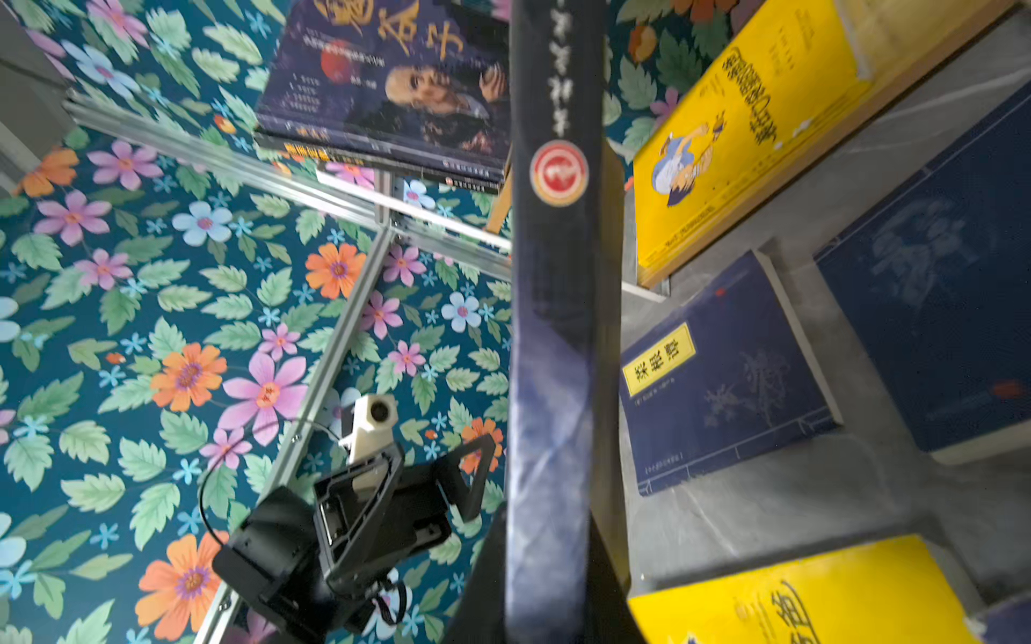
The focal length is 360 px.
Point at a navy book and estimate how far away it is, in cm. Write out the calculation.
Pixel: (725, 392)
Edge pixels: (684, 305), (742, 460)
Size in the image = sqrt((742 - 684)^2 + (460 - 305)^2) = 165 px
True size: about 12.7 cm
Distance = focal length * true size / size in the image = 360 * 12.7 / 165 = 27.7 cm
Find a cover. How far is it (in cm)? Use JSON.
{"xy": [388, 79], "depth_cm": 30.8}
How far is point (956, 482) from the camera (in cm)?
15.9
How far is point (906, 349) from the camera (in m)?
0.178
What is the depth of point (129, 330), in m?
0.609
